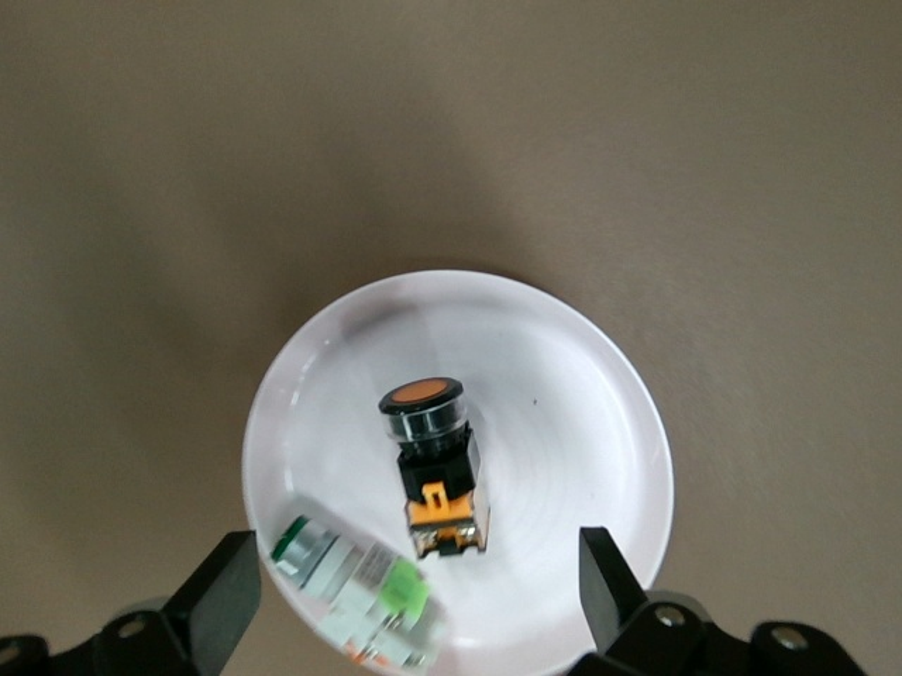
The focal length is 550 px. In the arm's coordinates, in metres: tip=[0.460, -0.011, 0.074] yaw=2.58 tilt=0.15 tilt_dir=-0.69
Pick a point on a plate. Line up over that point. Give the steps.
Plate: pixel (565, 421)
Where the gripper would land: (443, 483)
Error right in the picture ≈ 0.048 m
Error up in the picture ≈ 0.016 m
Picture right, in the arm's axes = (cos(yaw), sin(yaw)) = (cos(2.58), sin(2.58)) = (-0.846, 0.533)
Picture up, in the arm's axes = (-sin(yaw), cos(yaw)) = (-0.533, -0.846)
Move = error right × picture right + error up × picture up = 0.048 × (-0.846, 0.533) + 0.016 × (-0.533, -0.846) = (-0.049, 0.012) m
Target = tip + move = (0.460, -0.011) + (-0.049, 0.012) = (0.411, 0.001) m
Distance to move = √((-0.049)² + 0.012²) = 0.050 m
Lined up before the move (within 0.02 m)? 0.050 ≥ 0.02, so no
